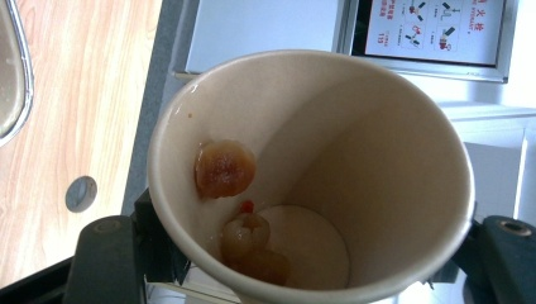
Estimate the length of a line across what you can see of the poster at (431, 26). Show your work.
True size ≈ 60.5 cm
Edges: (370, 21), (500, 33)
Apparent size = sqrt((500 - 370)^2 + (33 - 21)^2) = 131 px
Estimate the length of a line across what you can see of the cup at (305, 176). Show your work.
True size ≈ 8.0 cm
Edges: (149, 176), (472, 176)
Apparent size = 472 - 149 = 323 px
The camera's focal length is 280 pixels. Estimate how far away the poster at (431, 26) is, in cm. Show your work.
Distance from the camera = focal length * true size / apparent size = 280 * 60.5 / 131 = 129.3 cm
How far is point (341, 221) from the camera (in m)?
0.15
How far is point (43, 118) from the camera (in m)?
0.30
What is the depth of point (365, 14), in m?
1.40
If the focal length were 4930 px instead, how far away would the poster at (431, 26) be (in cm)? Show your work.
Distance from the camera = focal length * true size / apparent size = 4930 * 60.5 / 131 = 2276.8 cm
